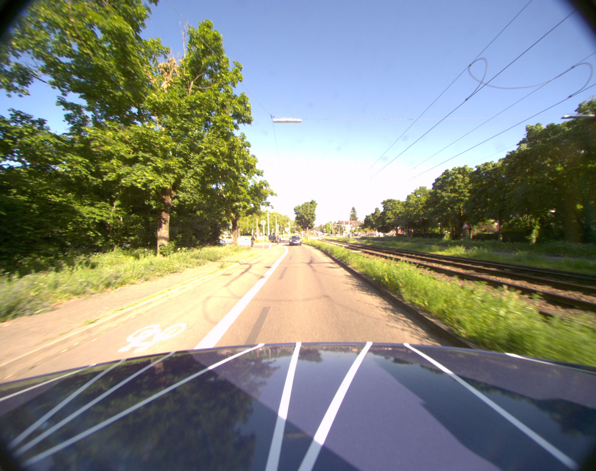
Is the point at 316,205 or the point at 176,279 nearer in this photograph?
the point at 176,279

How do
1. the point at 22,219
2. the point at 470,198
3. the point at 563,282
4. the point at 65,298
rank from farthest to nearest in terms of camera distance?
the point at 470,198 → the point at 22,219 → the point at 563,282 → the point at 65,298

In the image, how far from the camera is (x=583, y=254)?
14894 millimetres

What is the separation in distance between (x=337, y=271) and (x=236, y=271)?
478 centimetres

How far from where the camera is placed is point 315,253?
1951cm

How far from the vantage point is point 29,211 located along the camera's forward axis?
8.35 m

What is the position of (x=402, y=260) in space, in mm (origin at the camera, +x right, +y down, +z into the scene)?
(6924, 1518, 14071)

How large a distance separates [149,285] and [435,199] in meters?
40.5

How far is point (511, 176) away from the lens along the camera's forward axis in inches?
831

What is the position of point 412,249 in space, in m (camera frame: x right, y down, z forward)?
(10.34, 1.05, 19.08)

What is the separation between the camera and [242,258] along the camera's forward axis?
14628 millimetres

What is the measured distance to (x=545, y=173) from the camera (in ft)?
58.1

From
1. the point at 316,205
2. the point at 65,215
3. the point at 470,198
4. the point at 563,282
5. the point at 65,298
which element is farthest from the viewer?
the point at 316,205

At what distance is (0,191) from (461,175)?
145 ft

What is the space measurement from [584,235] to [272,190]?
29111 mm

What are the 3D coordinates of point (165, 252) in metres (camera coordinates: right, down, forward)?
(-6.33, 0.69, 9.94)

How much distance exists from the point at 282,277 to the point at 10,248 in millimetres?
10626

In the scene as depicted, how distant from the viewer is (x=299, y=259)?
15.1 meters

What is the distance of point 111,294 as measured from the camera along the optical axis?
576 cm

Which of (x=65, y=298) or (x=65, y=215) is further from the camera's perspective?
(x=65, y=215)

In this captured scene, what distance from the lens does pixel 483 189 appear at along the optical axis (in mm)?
25844

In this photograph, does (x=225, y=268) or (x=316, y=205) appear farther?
(x=316, y=205)

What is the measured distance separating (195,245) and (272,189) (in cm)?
984
